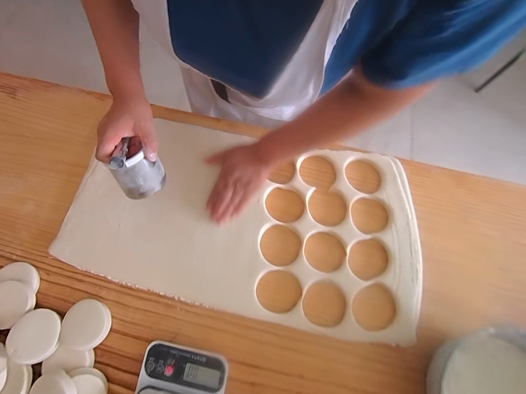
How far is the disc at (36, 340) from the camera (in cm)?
42.1
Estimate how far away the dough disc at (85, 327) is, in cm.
44.4
